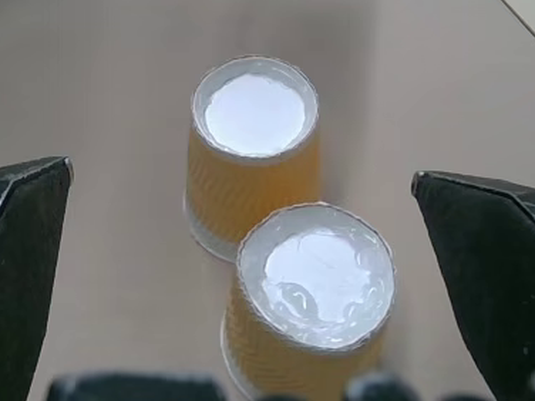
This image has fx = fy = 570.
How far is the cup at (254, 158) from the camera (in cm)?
23.9
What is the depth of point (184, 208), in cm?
29.0
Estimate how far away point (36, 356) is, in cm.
7.9
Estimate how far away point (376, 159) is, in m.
0.303
